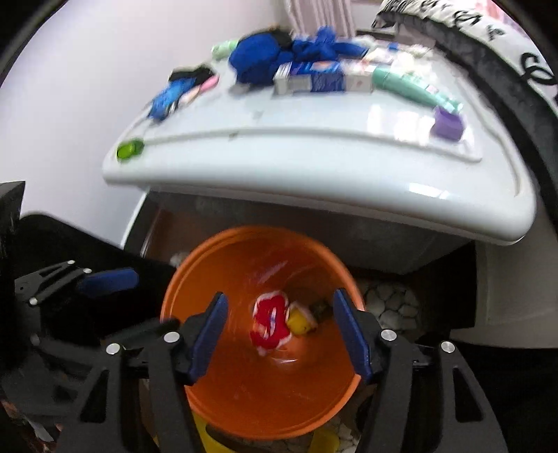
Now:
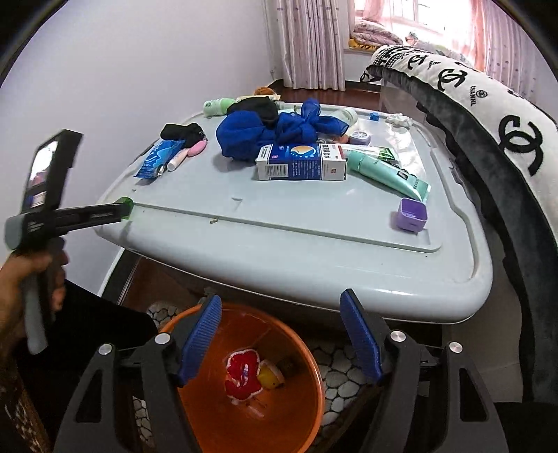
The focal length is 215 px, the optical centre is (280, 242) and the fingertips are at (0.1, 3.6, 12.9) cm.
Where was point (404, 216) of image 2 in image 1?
[442, 121]
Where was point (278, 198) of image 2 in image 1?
[303, 108]
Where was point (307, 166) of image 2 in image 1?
[331, 78]
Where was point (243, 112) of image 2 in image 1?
[257, 37]
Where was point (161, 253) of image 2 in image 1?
[179, 177]
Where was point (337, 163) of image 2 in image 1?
[362, 77]
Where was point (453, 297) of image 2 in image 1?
[503, 212]
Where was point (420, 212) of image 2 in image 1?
[457, 119]
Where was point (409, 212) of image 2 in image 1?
[446, 117]
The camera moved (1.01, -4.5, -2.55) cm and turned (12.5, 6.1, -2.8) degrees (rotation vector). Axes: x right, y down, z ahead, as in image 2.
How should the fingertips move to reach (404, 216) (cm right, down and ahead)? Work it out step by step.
Match in image 1: (442, 121)
Lens distortion: too large to triangulate
Depth by eye ~ 19.3 cm
Right of the camera ~ 12.7 cm
Down from the camera ~ -2.6 cm
From the fingertips = (right, down, depth) - fingertips = (12.7, -2.6, 19.3) - (0.1, 3.6, 12.9) = (12.6, -6.2, 6.4) cm
Is that point where the fingertips would close? no
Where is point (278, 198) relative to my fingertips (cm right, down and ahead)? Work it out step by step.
Match in image 1: (303, 108)
Lens distortion: too large to triangulate
Depth by eye ~ 25.7 cm
Right of the camera = (x - centre x) * depth / focal length = (278 - 280) * 25.7 / 215 = -0.2 cm
Down from the camera = (y - centre y) * depth / focal length = (198 - 242) * 25.7 / 215 = -5.3 cm
From the fingertips = (right, down, depth) - fingertips = (-0.2, -5.3, 25.7) - (0.1, 3.6, 12.9) = (-0.3, -8.9, 12.8) cm
Is that point where the fingertips would close? no
